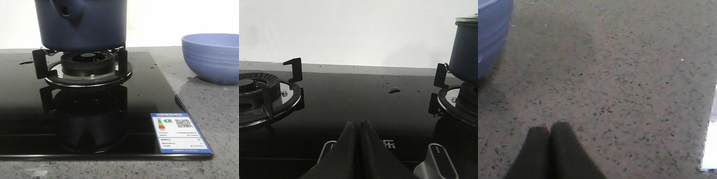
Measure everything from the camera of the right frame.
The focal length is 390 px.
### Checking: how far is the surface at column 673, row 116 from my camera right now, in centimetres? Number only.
25.4

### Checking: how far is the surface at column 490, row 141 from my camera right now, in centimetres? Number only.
22.6

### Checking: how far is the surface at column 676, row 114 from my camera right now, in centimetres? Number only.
25.7

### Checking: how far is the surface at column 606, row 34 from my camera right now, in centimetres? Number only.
35.5

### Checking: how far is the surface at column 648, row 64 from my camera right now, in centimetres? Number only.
30.8

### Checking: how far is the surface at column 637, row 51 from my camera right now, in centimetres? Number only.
32.6

